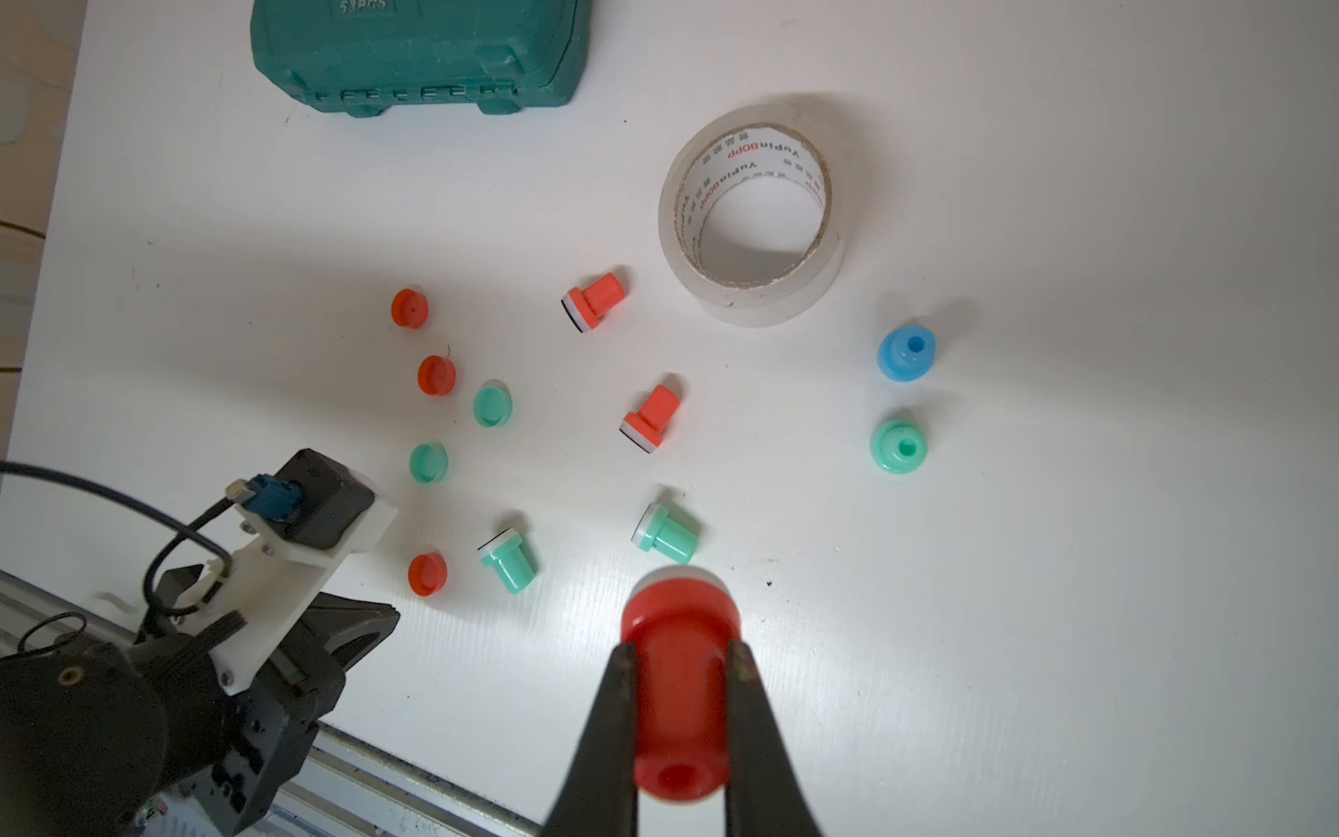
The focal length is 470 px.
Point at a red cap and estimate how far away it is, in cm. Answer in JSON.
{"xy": [681, 620], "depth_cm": 9.1}
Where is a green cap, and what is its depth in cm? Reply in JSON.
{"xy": [899, 443], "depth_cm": 22.8}
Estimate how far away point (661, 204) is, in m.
0.250
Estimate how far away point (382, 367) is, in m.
0.347
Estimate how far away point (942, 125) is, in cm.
25.7
